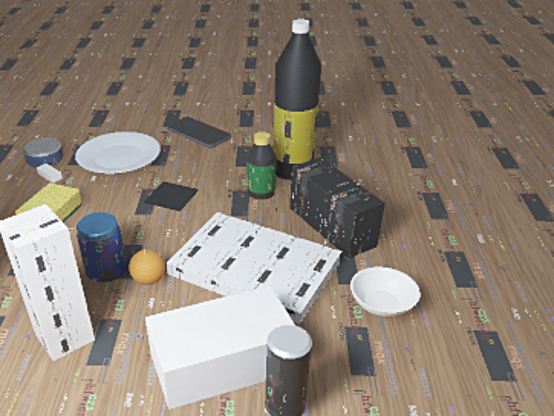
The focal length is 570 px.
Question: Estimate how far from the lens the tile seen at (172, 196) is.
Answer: 115 centimetres

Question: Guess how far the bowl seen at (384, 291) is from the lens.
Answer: 94 centimetres

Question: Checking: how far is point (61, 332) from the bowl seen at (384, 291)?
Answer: 51 centimetres

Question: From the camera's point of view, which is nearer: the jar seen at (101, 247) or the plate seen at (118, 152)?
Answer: the jar

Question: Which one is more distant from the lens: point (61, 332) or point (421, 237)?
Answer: point (421, 237)

